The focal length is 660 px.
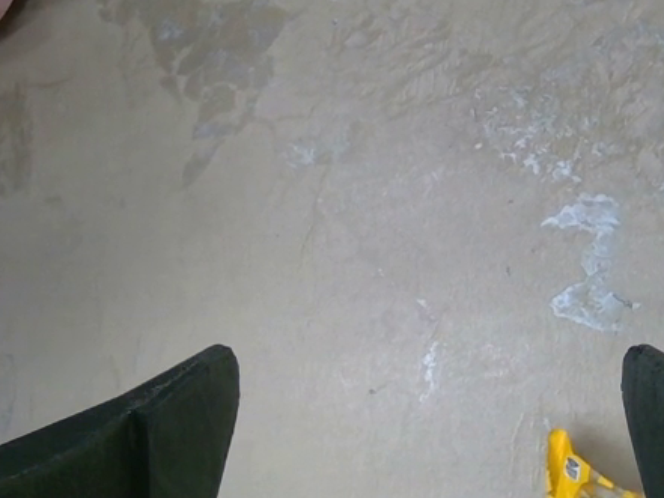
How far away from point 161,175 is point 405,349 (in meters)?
0.196

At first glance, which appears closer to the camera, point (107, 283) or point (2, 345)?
point (107, 283)

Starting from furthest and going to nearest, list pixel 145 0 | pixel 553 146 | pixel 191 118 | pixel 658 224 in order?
1. pixel 145 0
2. pixel 191 118
3. pixel 553 146
4. pixel 658 224

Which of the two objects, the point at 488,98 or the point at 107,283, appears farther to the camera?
the point at 107,283

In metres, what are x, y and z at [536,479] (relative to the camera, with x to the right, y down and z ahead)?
(0.090, 0.102, 0.273)

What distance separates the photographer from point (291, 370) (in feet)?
1.163

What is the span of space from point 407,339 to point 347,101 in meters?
0.127

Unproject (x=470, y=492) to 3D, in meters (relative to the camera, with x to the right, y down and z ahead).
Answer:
(0.064, 0.113, 0.291)

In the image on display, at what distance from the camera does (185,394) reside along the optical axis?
0.122m

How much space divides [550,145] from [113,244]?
0.286m

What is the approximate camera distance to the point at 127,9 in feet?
1.474

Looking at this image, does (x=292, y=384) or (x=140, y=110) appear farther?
(x=140, y=110)

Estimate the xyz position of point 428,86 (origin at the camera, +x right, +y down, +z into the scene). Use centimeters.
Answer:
(4.8, -7.9, 31.9)

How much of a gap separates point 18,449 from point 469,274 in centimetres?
23.2

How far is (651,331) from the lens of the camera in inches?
9.86

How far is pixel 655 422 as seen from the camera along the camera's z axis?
0.384 ft

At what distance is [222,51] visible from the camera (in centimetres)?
39.9

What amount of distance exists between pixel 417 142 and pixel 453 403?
0.418 ft

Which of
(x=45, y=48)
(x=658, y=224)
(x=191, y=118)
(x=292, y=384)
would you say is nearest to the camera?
(x=658, y=224)

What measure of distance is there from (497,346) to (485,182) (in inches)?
2.99

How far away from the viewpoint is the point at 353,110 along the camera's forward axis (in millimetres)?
344

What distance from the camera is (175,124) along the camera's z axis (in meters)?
0.417

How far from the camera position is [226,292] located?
38.5 centimetres
